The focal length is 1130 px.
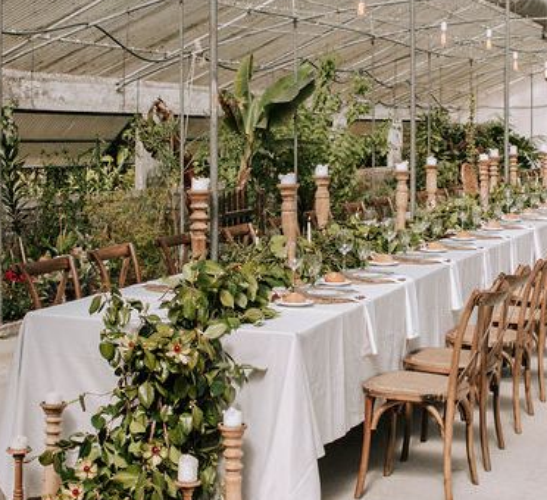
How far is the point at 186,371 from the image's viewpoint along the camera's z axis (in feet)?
12.0

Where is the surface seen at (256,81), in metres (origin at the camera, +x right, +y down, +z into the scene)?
(-0.30, -3.00, 20.01)

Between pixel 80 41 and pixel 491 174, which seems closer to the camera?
pixel 491 174

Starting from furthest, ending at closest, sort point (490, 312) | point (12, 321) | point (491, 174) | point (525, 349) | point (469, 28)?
point (469, 28) > point (491, 174) > point (12, 321) > point (525, 349) > point (490, 312)

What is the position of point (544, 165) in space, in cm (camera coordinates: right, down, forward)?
(281, -88, 1173)

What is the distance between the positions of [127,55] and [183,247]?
6219 millimetres

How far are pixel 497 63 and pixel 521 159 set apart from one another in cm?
963

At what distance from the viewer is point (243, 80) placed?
972 cm

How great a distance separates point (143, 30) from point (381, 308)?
10345 millimetres

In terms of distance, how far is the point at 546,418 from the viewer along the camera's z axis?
556 centimetres

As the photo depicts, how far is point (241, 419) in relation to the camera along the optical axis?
3.69m

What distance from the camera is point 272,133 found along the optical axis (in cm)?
982

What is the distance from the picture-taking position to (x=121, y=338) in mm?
3740

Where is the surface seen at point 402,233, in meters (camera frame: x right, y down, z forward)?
(0.73, -0.10, 6.41)

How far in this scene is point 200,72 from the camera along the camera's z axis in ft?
57.6

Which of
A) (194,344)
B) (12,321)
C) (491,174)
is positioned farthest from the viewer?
(491,174)

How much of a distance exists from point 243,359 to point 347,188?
747cm

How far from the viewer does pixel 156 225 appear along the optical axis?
31.9 ft

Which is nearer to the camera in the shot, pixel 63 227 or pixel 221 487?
pixel 221 487

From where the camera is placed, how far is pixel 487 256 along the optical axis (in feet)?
22.4

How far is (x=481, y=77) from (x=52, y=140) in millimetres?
16235

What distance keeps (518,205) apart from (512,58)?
18563mm

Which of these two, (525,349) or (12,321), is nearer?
(525,349)
